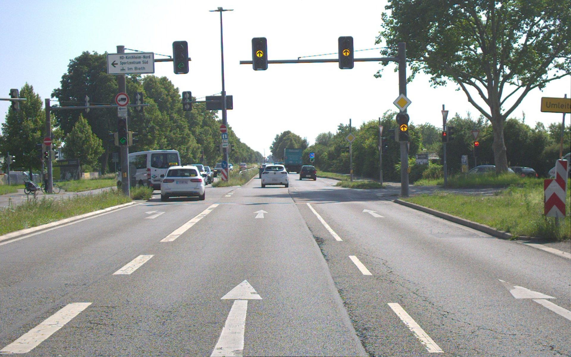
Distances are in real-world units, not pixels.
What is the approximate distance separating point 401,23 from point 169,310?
166 feet

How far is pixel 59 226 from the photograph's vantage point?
24.7 meters

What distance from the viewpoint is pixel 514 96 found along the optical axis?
5719 cm

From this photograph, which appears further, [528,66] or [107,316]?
[528,66]

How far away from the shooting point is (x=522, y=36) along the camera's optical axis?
169ft

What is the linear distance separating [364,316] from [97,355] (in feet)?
10.5

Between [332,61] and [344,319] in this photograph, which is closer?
[344,319]

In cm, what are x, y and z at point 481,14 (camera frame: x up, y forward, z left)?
(853, 5459, -1062)

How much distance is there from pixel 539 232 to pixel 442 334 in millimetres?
11345

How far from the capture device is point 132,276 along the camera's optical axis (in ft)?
46.2

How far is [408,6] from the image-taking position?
55649 mm

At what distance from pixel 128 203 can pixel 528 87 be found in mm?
28796

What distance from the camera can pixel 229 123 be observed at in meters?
69.9

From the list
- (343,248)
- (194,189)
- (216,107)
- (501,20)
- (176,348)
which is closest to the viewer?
(176,348)

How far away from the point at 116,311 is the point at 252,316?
1.49 meters

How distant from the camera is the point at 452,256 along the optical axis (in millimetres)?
17018

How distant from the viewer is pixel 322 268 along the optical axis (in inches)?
595

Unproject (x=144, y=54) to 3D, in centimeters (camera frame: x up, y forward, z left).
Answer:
(511, 4363, 595)

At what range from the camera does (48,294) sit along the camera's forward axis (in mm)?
12296

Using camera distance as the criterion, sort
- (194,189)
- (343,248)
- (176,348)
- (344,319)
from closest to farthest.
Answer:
(176,348) → (344,319) → (343,248) → (194,189)

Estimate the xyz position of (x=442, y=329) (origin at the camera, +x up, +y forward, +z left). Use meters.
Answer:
(-1.44, 9.62, -1.50)

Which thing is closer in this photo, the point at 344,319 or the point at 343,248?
the point at 344,319

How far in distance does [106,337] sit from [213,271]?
559 cm
